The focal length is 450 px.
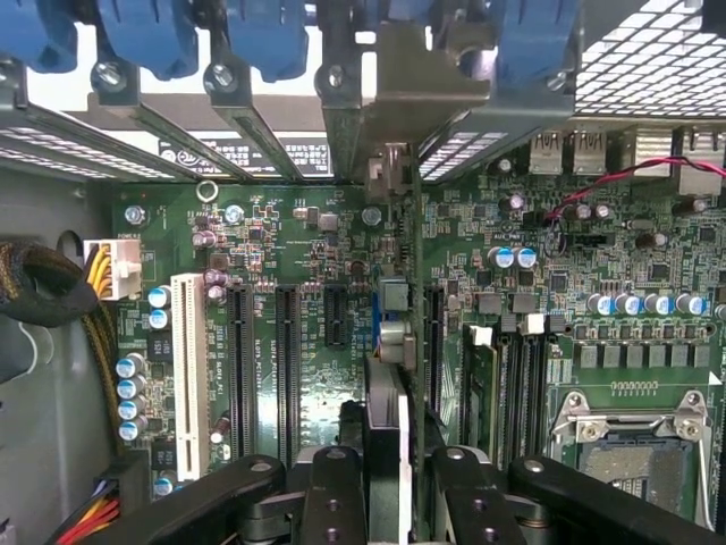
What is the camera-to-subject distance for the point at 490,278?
0.642 ft

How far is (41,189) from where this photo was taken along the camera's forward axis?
0.15 metres

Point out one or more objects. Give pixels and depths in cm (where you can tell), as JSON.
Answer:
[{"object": "green motherboard", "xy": [295, 226], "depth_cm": 19.1}, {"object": "thin dark gpu card", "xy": [391, 375]}]

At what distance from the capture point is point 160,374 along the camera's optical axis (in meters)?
0.19

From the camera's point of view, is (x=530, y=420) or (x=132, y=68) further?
(x=530, y=420)

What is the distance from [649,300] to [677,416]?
0.06 m

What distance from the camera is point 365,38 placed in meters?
0.08

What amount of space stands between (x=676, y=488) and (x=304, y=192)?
0.22 metres

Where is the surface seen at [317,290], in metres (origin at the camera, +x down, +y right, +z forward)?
(0.005, -0.019, 0.194)

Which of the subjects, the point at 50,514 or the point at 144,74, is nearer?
the point at 144,74

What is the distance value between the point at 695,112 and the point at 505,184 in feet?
0.23

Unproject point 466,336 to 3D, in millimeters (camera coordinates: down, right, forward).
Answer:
(26, 46, 196)

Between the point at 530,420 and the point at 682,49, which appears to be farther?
the point at 530,420

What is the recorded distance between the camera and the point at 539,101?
0.08 m

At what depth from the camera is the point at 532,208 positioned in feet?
0.63

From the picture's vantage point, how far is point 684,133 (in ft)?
0.54

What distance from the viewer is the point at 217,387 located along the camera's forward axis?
0.638ft

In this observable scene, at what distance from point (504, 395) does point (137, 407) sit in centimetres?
15.9
